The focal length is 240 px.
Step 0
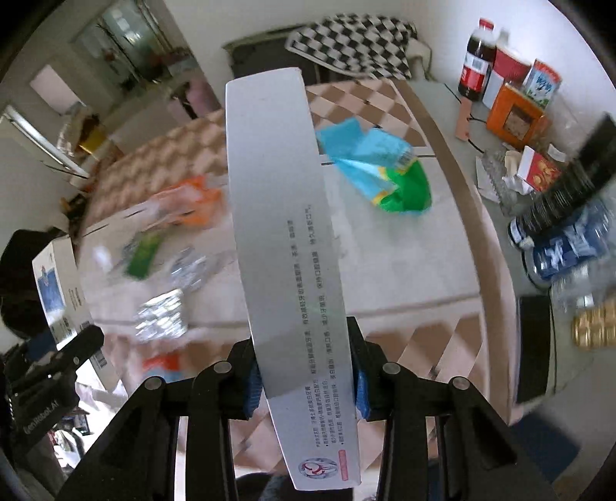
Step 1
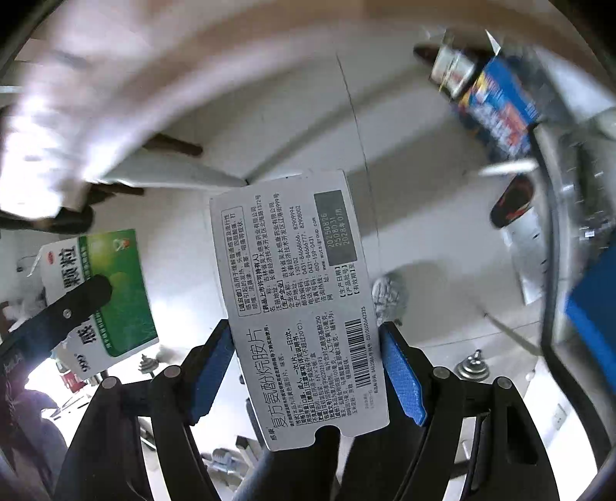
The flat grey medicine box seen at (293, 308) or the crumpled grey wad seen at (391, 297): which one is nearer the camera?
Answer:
the flat grey medicine box
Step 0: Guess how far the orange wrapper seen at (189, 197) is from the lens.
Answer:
323mm
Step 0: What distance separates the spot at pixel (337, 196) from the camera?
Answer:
275mm
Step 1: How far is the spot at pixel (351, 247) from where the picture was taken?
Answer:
120mm
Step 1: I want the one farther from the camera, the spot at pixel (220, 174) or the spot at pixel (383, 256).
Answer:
the spot at pixel (383, 256)
